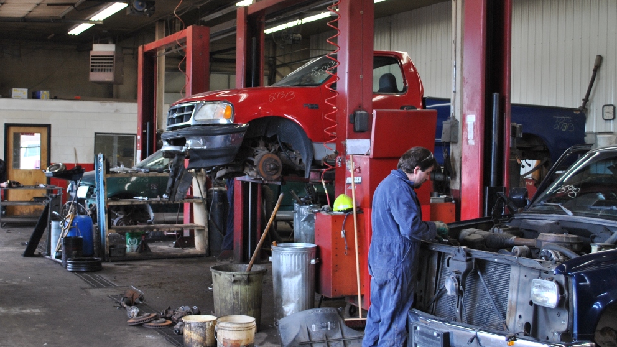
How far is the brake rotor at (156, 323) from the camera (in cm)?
778.8
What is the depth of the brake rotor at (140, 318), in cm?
780.0
